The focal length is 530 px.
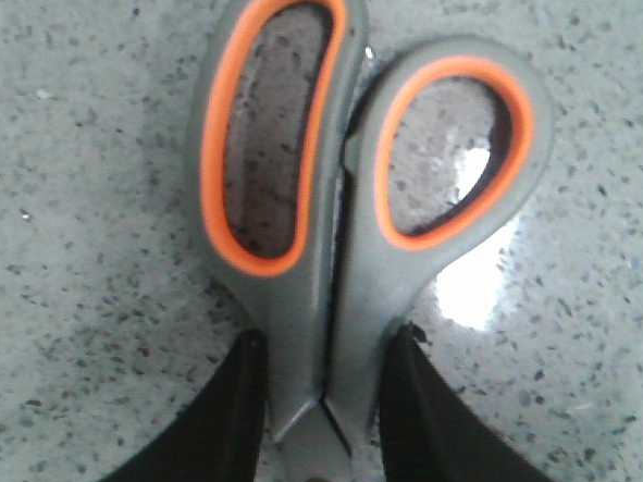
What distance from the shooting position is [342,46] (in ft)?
0.36

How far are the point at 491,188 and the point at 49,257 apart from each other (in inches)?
4.00

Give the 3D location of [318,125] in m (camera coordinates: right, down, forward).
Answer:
(-0.001, -0.023, 0.107)

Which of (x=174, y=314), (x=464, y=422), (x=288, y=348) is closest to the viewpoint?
(x=464, y=422)

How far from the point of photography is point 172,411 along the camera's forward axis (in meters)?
0.13

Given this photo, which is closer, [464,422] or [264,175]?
[464,422]

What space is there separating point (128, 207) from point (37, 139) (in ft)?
0.09

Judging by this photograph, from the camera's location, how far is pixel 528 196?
0.11 metres

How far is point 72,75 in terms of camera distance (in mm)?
124

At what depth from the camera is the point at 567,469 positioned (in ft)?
0.41

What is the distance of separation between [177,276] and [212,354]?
0.02 meters

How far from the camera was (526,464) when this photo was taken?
0.235ft

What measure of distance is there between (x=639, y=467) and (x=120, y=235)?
0.426ft

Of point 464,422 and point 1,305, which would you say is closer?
point 464,422

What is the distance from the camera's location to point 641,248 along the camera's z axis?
12.0 cm

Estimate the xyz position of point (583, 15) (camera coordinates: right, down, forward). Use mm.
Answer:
(58, -50, 117)

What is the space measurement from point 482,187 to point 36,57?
0.11 m

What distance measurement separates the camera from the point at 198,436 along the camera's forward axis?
76 mm

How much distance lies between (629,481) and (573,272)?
0.05 metres

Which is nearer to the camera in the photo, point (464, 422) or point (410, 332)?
point (464, 422)

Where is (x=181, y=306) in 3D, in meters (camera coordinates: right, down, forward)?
(-0.033, 0.015, 0.127)

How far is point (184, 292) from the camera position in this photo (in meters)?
0.13

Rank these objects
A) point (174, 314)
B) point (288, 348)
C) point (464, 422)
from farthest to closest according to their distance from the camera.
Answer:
point (174, 314) → point (288, 348) → point (464, 422)
